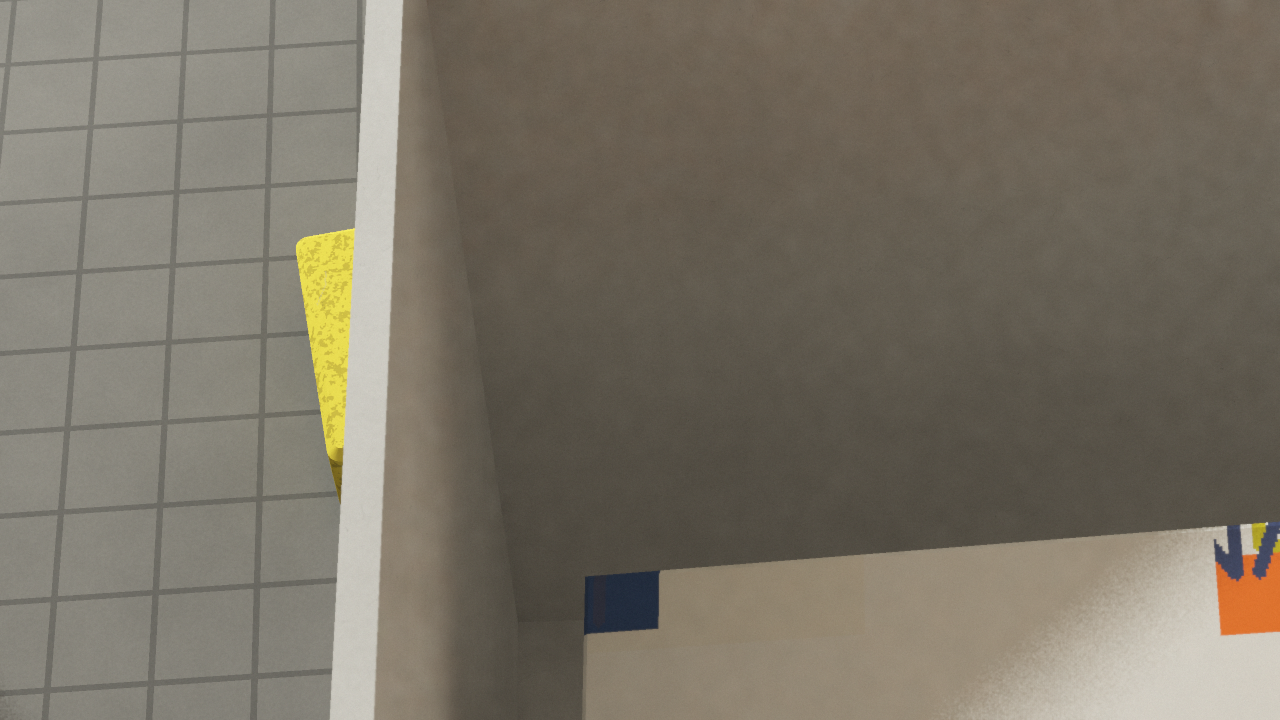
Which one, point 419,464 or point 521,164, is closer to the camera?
point 419,464

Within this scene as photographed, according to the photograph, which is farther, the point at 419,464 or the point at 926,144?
the point at 926,144

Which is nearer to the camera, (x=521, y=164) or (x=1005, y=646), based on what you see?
(x=1005, y=646)

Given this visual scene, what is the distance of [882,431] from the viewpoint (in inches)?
18.92

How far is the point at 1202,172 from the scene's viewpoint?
41.8 centimetres

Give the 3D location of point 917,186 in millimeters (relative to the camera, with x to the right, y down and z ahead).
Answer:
(45, -28, 420)

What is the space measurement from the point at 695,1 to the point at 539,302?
0.080m

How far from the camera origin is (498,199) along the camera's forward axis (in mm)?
420

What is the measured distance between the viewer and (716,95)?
0.400 m

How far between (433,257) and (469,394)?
0.198ft

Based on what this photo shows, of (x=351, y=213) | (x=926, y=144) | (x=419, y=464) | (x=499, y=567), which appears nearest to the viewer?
(x=419, y=464)

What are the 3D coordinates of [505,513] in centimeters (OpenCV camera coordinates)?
(-2.6, 3.0, 50.2)

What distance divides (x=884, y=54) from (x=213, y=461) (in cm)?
22.8

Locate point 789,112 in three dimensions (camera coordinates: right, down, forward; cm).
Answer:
(2.3, -3.8, 40.4)

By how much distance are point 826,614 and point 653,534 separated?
0.480ft

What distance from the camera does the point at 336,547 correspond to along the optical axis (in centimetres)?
55.4

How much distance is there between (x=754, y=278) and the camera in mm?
440

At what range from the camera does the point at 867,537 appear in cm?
51.3

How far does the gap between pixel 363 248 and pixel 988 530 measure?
0.220 meters

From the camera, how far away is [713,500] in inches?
19.68

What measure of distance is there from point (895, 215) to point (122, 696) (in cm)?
20.7

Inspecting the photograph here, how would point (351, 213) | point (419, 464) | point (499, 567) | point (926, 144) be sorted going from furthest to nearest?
1. point (351, 213)
2. point (499, 567)
3. point (926, 144)
4. point (419, 464)

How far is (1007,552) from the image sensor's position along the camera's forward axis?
36.1 centimetres
